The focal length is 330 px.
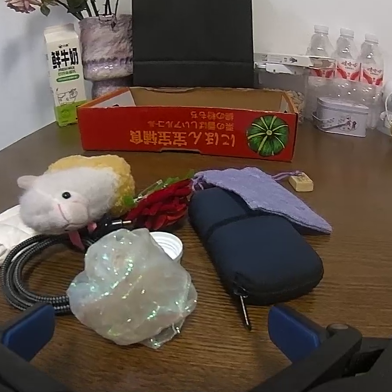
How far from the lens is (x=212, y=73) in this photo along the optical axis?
2.083 feet

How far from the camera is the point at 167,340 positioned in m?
0.174

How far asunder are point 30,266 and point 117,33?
1.853 feet

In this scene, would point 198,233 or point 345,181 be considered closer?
point 198,233

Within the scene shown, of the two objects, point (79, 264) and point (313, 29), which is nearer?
point (79, 264)

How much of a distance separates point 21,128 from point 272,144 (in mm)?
784

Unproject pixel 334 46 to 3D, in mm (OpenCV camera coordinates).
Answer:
(327, -353, 660)

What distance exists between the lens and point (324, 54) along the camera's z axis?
2.154 feet

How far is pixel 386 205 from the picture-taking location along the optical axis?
34.1 cm

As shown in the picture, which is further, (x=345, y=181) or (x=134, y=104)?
(x=134, y=104)

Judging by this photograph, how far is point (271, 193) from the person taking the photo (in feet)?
1.023

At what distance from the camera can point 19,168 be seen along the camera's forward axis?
0.457 metres

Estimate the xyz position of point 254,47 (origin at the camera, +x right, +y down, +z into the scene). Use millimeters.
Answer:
(142, -346, 700)

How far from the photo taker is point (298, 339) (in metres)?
0.100

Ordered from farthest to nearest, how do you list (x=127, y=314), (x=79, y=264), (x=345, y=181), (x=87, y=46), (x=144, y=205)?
(x=87, y=46), (x=345, y=181), (x=144, y=205), (x=79, y=264), (x=127, y=314)

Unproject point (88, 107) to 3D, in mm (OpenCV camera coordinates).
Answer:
(-159, -136, 464)

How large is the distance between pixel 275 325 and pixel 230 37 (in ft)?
1.971

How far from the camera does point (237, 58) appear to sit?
0.611 meters

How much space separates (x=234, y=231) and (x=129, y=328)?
0.360 feet

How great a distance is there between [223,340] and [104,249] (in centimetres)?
8.8

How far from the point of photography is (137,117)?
0.458 metres

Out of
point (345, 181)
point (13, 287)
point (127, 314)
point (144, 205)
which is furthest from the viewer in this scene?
point (345, 181)

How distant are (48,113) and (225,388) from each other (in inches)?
35.15
